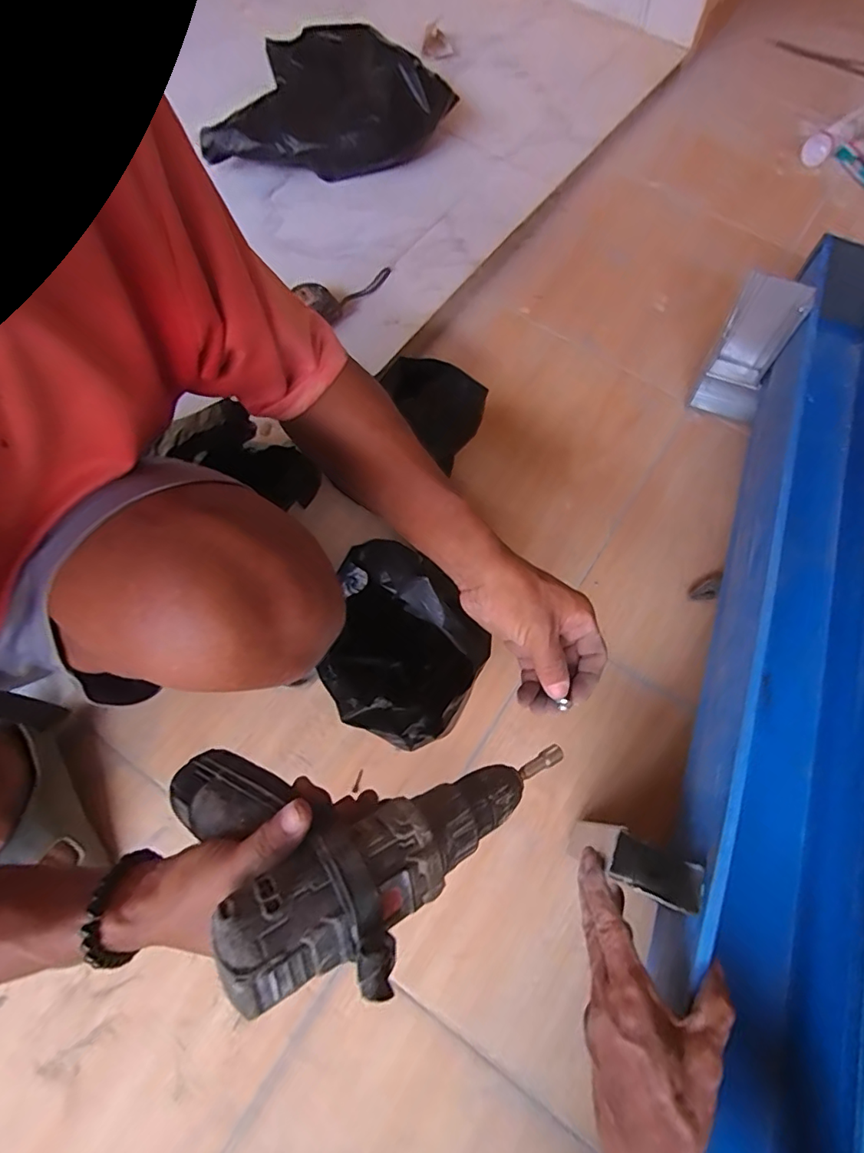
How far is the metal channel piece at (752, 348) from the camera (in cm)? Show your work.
Opposite edges: (786, 279), (720, 417)
Actual size ≈ 20.4 cm
Apparent size = sqrt((786 - 720)^2 + (417 - 279)^2) = 153 px
Focal length ≈ 510 px
Depth = focal length * actual size / apparent size = 510 * 20.4 / 153 = 68.0 cm
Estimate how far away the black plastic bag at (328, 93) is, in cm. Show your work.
Opposite edges: (202, 128), (437, 128)
Actual size ≈ 38.8 cm
Apparent size = 437 - 202 = 235 px
Depth = focal length * actual size / apparent size = 510 * 38.8 / 235 = 84.2 cm
